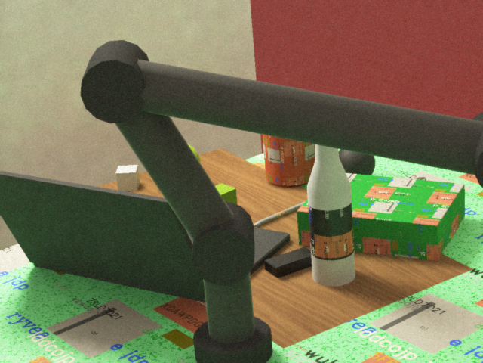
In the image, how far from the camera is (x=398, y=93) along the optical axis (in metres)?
4.930

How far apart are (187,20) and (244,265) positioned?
0.949 meters

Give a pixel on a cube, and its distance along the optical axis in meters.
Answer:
(127, 178), 2.073 meters

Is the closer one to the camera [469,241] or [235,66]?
[469,241]

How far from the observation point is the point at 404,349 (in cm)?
153.6

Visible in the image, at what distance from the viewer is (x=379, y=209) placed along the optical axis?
1791 millimetres

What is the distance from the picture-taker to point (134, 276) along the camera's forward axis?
1724 millimetres

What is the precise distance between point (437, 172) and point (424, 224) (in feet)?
1.083

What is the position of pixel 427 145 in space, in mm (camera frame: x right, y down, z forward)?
(195, -38, 1291)

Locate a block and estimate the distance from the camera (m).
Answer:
(289,262), 1.744 m

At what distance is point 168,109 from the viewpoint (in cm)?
137.6

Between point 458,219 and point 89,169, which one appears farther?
point 89,169

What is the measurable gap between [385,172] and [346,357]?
0.597 m

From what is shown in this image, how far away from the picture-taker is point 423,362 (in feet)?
4.930

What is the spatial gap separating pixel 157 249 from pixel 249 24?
2.870ft

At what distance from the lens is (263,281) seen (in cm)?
173.5

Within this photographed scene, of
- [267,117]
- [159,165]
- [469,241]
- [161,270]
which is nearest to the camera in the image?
[267,117]

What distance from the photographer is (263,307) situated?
166.5 centimetres

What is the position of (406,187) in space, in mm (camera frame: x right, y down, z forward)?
(249, 10, 1858)
